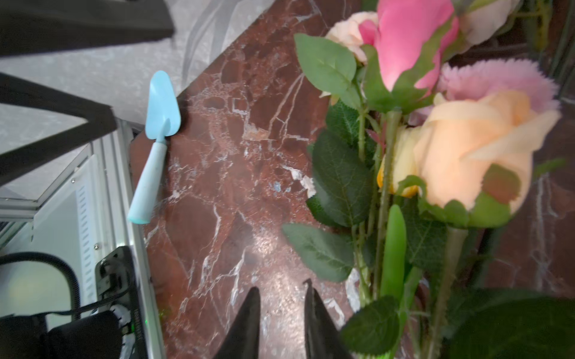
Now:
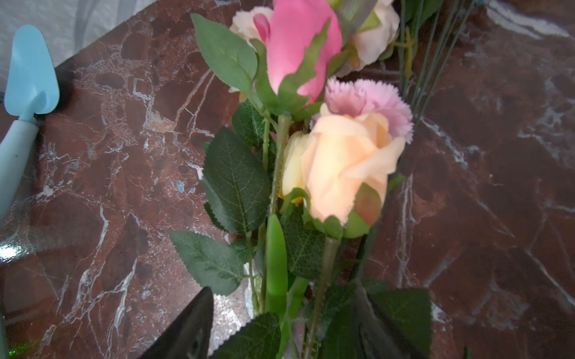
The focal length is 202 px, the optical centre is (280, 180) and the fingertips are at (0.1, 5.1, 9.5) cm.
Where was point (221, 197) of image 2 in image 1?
[329, 192]
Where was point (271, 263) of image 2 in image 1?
[390, 251]
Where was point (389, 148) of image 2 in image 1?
[532, 124]
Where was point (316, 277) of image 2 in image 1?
[439, 270]
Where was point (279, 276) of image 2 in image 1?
[397, 266]
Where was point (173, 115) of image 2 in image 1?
[267, 125]
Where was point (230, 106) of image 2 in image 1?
[318, 110]
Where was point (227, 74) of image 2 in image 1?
[323, 81]
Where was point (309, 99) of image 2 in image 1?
[427, 91]
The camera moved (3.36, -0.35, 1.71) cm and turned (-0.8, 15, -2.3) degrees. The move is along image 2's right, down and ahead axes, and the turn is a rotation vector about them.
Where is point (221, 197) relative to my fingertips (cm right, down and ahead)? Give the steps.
Same point in image 1: (329, 192)
Lens distortion: small
Without the rotation = (329, 192) rotated by (0.8, -15, 2.3) degrees = (275, 190)
Disparity in x = 275 − 221 = 54 px
Pixels from centre = 275 − 280 = -5 px
Depth = (focal length × move right − pixels from centre × move ahead) / disparity = (202 × 3.36 − (-5) × 1.71) / 54 = (678.72 − (-8.55)) / 54 = 687.27 / 54 = 12.7 cm
Right of the camera = (x − centre x) × depth / focal length = (221 − 280) × 12.7 / 202 = -3.7 cm
Down from the camera = (y − centre y) × depth / focal length = (197 − 180) × 12.7 / 202 = 1.1 cm
From the fingertips = (right, down, depth) − fingertips = (-3.7, 1.1, 12.7) − (0.1, 5.1, 9.5) = (-3.8, -4.0, 3.2) cm
If I closed now, would that point be between the fingertips? no
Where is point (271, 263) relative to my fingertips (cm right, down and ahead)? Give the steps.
Same point in image 1: (390, 251)
Lens distortion: small
Without the rotation = (390, 251) rotated by (0.8, -15, 2.3) degrees = (326, 244)
Disparity in x = 326 − 271 = 55 px
Pixels from centre = 326 − 280 = 46 px
Depth = (focal length × move right − pixels from centre × move ahead) / disparity = (202 × 3.36 − 46 × 1.71) / 55 = (678.72 − 78.66) / 55 = 600.06 / 55 = 10.9 cm
Right of the camera ≈ -0.5 cm
Down from the camera ≈ 4.2 cm
From the fingertips = (right, down, depth) − fingertips = (-0.5, 4.2, 10.9) − (0.1, 5.1, 9.5) = (-0.6, -0.9, 1.4) cm
If I closed now, would that point be between the fingertips? no
